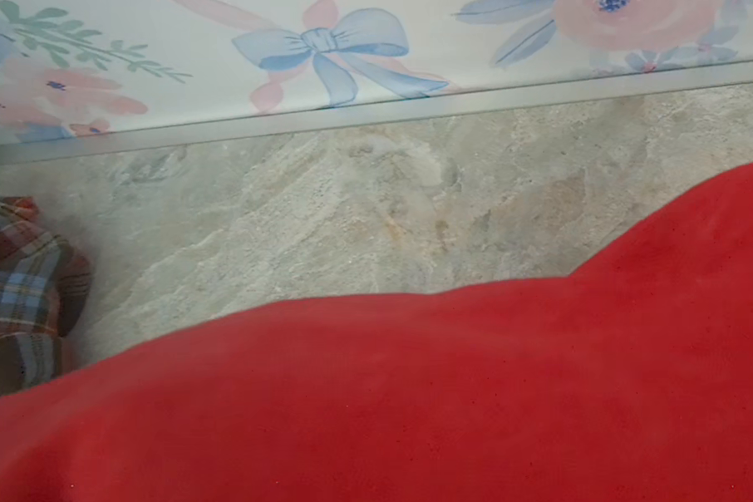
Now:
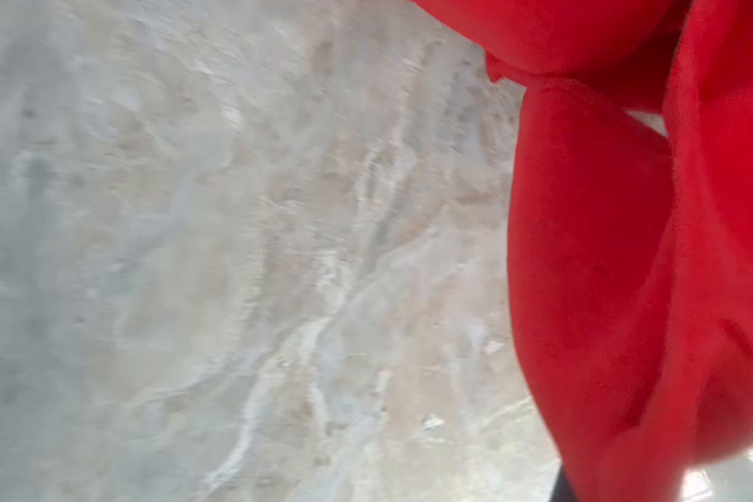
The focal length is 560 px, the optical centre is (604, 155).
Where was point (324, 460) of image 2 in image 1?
out of view
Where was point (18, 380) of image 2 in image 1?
out of view
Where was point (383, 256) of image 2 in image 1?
out of view
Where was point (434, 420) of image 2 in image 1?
out of view
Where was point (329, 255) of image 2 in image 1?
out of view
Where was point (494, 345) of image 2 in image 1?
out of view
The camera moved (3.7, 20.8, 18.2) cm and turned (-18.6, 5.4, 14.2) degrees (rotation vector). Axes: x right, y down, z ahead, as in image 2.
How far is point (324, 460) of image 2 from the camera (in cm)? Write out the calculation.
Match in image 1: out of view, so can't triangulate
Estimated depth ≈ 26.1 cm
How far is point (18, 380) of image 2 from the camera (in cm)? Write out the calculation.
Match in image 1: out of view, so can't triangulate
Estimated depth ≈ 26.2 cm
